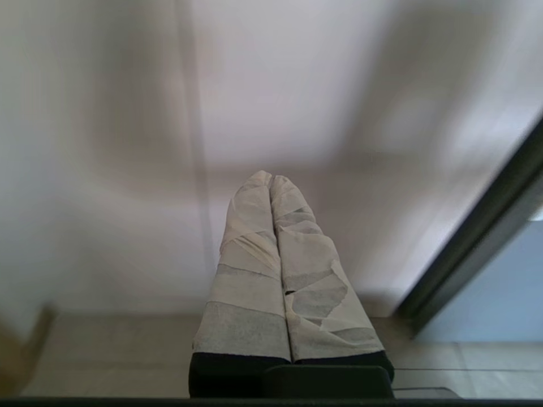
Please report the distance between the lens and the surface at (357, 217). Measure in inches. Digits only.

29.4

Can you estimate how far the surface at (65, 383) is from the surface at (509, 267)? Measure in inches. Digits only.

44.9

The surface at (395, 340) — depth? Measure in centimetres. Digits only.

112.5

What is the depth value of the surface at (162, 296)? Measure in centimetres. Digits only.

98.6

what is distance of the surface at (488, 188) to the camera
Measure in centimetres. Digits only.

72.6

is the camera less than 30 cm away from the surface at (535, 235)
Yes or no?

No.

